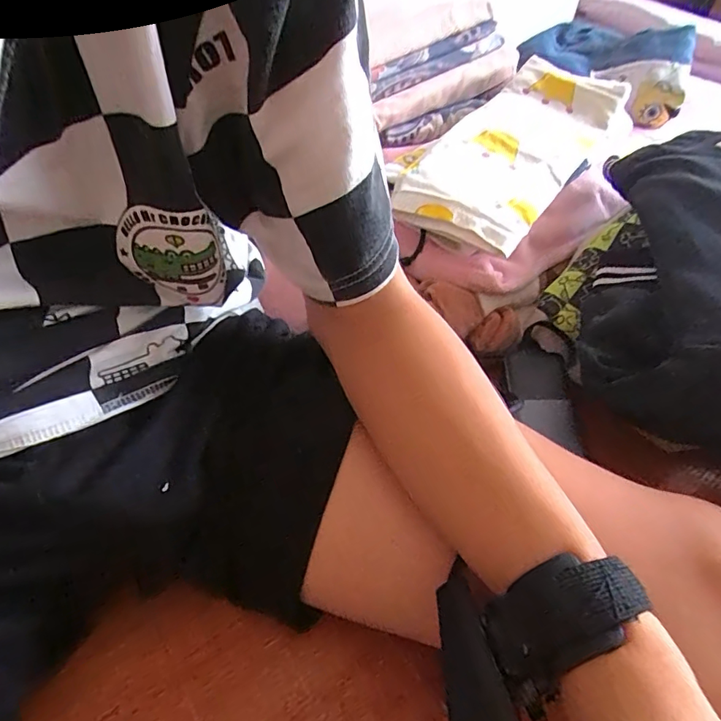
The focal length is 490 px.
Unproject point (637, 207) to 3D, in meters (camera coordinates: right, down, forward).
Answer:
(0.254, -0.140, 0.447)

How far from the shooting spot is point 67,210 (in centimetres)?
25.6

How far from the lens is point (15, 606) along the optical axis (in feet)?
0.842

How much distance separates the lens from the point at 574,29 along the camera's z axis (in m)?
0.703

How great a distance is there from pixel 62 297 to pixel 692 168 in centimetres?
50.8

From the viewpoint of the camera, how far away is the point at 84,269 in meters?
0.286

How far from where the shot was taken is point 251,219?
0.312 metres

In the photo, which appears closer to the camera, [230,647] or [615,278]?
[230,647]

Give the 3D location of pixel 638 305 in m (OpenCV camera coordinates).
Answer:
(0.223, -0.044, 0.391)

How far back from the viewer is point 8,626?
256 mm

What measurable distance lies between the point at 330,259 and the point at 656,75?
0.611 m

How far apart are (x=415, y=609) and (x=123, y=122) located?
0.285m

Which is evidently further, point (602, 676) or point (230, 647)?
point (230, 647)

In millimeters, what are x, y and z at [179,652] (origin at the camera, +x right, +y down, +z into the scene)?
(-120, 194, 323)

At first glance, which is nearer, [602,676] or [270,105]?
[602,676]

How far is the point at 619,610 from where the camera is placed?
179 millimetres

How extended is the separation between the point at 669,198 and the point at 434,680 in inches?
16.70

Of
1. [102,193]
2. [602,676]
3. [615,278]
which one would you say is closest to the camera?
[602,676]

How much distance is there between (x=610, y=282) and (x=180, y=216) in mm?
347

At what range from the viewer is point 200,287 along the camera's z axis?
0.305 meters

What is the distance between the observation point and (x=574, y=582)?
0.187 metres

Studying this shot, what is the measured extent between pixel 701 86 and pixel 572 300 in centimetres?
69.7

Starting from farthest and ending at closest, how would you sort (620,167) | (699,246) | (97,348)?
1. (620,167)
2. (699,246)
3. (97,348)
